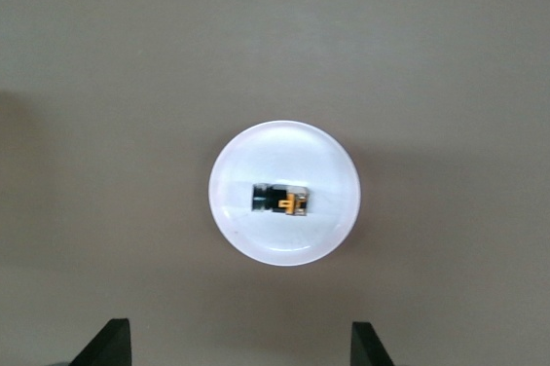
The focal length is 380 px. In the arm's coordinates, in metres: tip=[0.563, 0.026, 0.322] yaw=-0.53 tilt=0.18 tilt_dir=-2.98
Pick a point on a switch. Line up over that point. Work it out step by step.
Switch: at (280, 198)
Going straight down, the gripper lands at: (293, 183)
Offset right in the image ≈ -0.013 m
Offset up in the image ≈ -0.012 m
Image right, in the arm's axes = (cos(yaw), sin(yaw)) = (cos(-0.53), sin(-0.53)) = (0.863, -0.506)
Image up, in the arm's axes = (-sin(yaw), cos(yaw)) = (0.506, 0.863)
Move = offset right × image right + offset up × image up = -0.013 × (0.863, -0.506) + (-0.012) × (0.506, 0.863) = (-0.017, -0.004) m
Goal = tip + move = (0.563, 0.026) + (-0.017, -0.004) = (0.546, 0.022) m
Distance to move = √((-0.017)² + (-0.004)²) = 0.017 m
Lined up already (within 0.02 m)? 0.017 < 0.02, so yes
